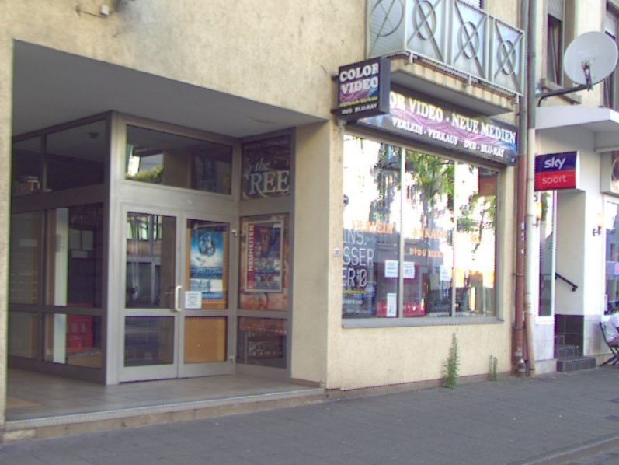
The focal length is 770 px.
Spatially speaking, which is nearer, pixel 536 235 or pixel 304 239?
pixel 304 239

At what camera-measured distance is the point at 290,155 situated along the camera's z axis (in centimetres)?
979

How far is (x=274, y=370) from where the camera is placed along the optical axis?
9.62 metres

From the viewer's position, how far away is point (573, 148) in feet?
42.5

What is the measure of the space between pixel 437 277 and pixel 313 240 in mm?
3071

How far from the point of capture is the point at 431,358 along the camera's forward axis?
10800 mm

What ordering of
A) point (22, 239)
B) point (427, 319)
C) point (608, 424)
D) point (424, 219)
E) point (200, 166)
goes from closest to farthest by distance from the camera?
point (608, 424) → point (22, 239) → point (427, 319) → point (424, 219) → point (200, 166)

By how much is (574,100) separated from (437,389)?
204 inches

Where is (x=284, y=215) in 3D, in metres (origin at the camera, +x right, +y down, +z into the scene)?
(-0.32, -0.19, 9.69)

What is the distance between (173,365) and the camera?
9.15m

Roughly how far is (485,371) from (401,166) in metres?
3.33

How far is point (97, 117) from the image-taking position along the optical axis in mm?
9184

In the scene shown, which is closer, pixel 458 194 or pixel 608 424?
pixel 608 424

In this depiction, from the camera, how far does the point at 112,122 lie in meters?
8.57

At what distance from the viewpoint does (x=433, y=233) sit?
11698mm

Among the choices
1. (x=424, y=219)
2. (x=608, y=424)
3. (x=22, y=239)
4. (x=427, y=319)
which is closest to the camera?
(x=608, y=424)

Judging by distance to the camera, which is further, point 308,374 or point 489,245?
point 489,245

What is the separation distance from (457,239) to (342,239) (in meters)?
2.95

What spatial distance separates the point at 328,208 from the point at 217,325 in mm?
2092

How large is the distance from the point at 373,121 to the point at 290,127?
0.99m

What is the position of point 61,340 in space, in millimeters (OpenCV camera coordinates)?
(-3436, 1437, 10308)

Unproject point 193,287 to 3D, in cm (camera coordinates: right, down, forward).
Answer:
(-145, 66, 955)

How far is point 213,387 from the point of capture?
8134mm
